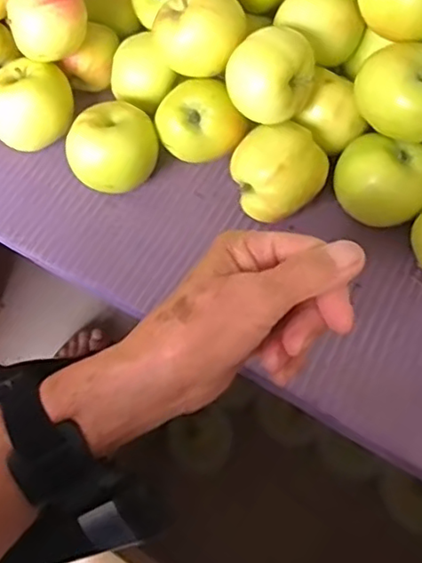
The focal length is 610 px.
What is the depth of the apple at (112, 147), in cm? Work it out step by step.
Edge pixels: (64, 147), (159, 147)
Physical size: about 7.0 cm
Size in the image = 159 - 64 = 95 px
Depth = focal length * physical size / size in the image = 610 * 7.0 / 95 = 44.9 cm
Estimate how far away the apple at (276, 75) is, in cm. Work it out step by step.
Edge pixels: (271, 25), (271, 125)
Physical size: about 6.7 cm
Size in the image = 125 - 25 = 100 px
Depth = focal length * physical size / size in the image = 610 * 6.7 / 100 = 40.9 cm
